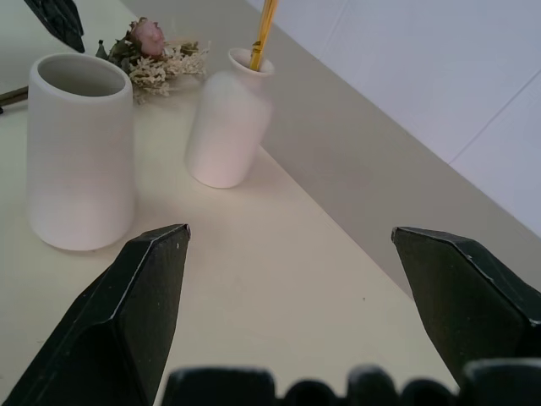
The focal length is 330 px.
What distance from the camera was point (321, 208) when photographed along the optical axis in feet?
1.53

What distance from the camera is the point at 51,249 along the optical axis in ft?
0.90

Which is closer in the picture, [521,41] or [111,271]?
[111,271]

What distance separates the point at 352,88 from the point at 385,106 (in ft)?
0.29

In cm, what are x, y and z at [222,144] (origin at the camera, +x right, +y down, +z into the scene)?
(-4.7, -6.2, 35.7)

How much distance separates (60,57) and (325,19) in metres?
0.66

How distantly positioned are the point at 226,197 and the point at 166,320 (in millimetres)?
326

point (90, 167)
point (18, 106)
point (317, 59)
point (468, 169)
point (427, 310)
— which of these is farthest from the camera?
point (317, 59)

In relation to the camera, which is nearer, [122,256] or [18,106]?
[122,256]

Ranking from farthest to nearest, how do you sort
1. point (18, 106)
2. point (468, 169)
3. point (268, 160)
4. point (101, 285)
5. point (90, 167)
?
point (468, 169) > point (268, 160) > point (18, 106) > point (90, 167) > point (101, 285)

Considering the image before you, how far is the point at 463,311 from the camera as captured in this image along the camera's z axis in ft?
0.24

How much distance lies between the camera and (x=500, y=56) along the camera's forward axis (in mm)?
546

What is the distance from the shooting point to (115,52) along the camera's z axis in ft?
1.44

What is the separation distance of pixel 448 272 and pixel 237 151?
0.31m

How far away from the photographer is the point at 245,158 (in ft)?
1.27

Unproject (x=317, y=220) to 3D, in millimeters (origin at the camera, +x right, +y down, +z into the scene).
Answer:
(68, 24, 446)

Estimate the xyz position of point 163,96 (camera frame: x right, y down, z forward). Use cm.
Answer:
(-15.2, -15.6, 49.1)

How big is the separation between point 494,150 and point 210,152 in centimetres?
51.5

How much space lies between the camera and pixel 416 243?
0.294 ft

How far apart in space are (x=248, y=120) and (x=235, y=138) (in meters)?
0.02

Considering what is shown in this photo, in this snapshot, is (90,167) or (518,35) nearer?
(90,167)

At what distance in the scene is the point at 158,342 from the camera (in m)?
0.07

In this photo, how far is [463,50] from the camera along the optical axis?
0.58 meters
